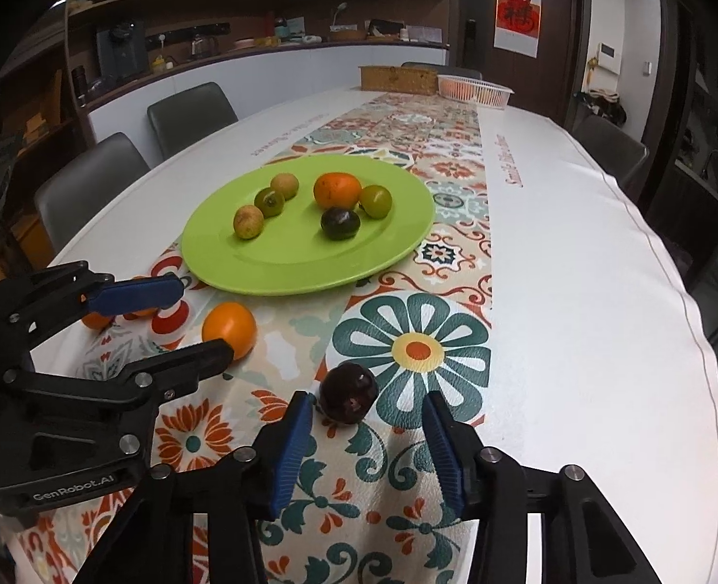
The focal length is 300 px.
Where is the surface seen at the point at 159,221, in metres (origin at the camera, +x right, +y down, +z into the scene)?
(-0.238, -0.089, 0.291)

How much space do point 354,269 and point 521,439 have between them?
0.452 ft

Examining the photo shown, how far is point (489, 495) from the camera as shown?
0.056 metres

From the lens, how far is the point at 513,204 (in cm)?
28.3

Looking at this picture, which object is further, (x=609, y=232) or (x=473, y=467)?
(x=609, y=232)

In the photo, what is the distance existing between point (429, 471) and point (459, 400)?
4.1cm

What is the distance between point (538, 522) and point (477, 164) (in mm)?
398

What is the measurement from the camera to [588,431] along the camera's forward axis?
11.8cm

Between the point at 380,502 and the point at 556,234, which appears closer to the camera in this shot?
the point at 380,502

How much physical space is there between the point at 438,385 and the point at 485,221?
17.6cm

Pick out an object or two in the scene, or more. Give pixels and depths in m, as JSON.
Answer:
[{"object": "patterned floral cloth runner", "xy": [411, 353], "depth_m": 0.161}, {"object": "dark purple plum", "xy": [349, 394], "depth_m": 0.124}]

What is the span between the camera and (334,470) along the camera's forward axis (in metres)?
0.118

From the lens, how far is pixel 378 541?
0.094m

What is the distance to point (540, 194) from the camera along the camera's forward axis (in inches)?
12.15

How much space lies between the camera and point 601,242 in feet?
0.804

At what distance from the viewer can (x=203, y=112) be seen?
35.06 inches

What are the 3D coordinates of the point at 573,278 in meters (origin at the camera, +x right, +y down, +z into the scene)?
(0.181, -0.015, 0.204)

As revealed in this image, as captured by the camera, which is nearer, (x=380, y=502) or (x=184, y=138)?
(x=380, y=502)
